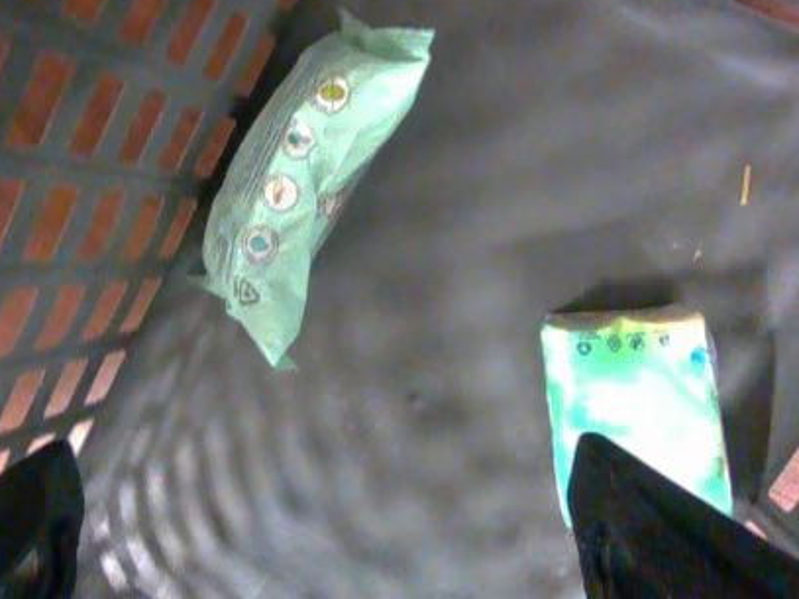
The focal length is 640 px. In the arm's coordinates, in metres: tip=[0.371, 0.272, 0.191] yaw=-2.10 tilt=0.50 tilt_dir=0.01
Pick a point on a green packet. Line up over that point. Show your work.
Green packet: at (338, 107)
Spot straight below the gripper: (439, 319)
Error right in the picture: about -0.024 m
Error up in the picture: about 0.073 m
Picture right, in the arm's axes = (cos(yaw), sin(yaw)) = (cos(-2.10), sin(-2.10)) = (-0.505, -0.863)
Picture up, in the arm's axes = (-sin(yaw), cos(yaw)) = (0.863, -0.505)
Move = error right * picture right + error up * picture up = -0.024 * (-0.505, -0.863) + 0.073 * (0.863, -0.505) = (0.075, -0.016) m
Goal = tip + move = (0.371, 0.272) + (0.075, -0.016) = (0.446, 0.256) m
Length of the move = sqrt(0.075^2 + (-0.016)^2) = 0.077 m
Lined up to begin with (within 0.02 m)? 0.077 >= 0.02, so no
